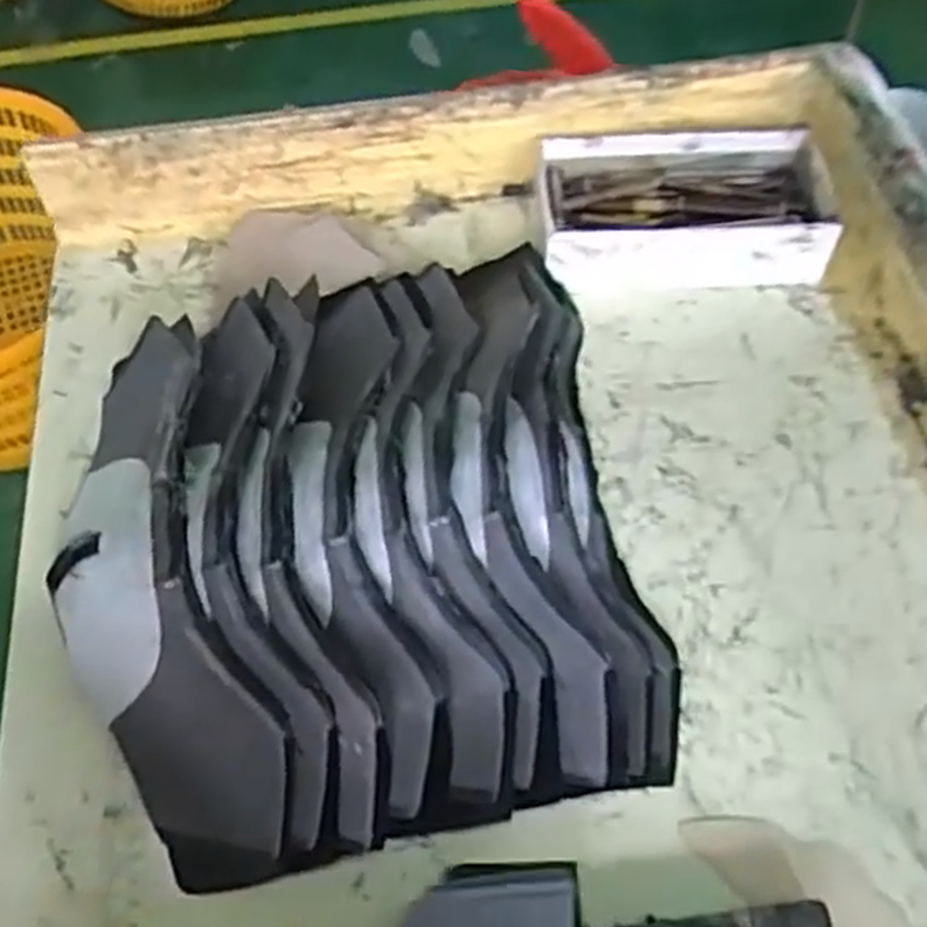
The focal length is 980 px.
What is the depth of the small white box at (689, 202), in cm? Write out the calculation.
Edges: (541, 211), (834, 201)
True size: about 19.6 cm
Apparent size = sqrt((834 - 541)^2 + (211 - 201)^2) = 293 px
Distance from the camera = focal length * true size / apparent size = 980 * 19.6 / 293 = 65.6 cm
